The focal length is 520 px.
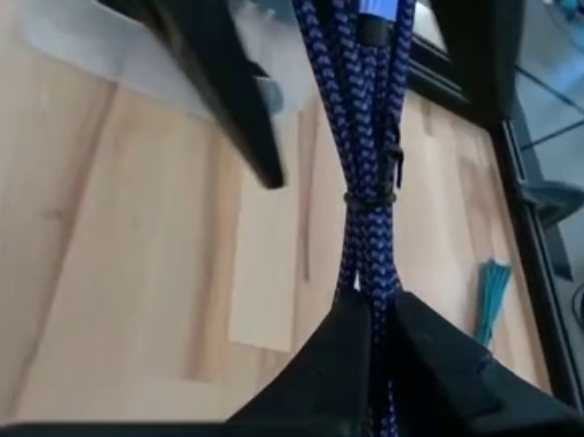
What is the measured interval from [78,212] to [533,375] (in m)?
0.37

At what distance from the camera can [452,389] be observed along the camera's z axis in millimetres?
65

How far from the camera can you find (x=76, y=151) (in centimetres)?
31.0

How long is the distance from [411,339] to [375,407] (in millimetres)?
22

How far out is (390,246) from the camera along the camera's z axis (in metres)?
0.10

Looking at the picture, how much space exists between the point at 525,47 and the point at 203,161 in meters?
3.35

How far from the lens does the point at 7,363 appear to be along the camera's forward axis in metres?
0.24

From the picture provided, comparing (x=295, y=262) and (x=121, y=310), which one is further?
(x=295, y=262)

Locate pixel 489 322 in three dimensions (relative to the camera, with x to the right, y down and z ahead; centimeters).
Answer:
(16.0, 8.4, 40.9)

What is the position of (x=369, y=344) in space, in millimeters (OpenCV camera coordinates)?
(12, 20, 80)

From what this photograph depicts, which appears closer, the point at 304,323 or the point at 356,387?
the point at 356,387

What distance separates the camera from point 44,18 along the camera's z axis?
344 mm

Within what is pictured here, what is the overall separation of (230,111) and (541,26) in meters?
4.02

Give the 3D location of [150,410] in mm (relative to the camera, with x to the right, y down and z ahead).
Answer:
(-69, 95, 261)

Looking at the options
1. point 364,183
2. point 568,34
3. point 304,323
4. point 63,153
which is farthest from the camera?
point 568,34

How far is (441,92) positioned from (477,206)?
13.1cm

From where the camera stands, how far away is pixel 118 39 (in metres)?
0.37

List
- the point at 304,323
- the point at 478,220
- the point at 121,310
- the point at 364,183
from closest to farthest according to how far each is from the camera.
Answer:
the point at 364,183
the point at 121,310
the point at 304,323
the point at 478,220

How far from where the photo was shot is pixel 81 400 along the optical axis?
0.816 feet

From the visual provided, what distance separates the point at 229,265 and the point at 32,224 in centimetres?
10.8

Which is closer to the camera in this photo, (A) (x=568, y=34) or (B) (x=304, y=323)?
(B) (x=304, y=323)

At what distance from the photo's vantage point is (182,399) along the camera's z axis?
0.27m

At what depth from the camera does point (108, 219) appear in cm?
30.0
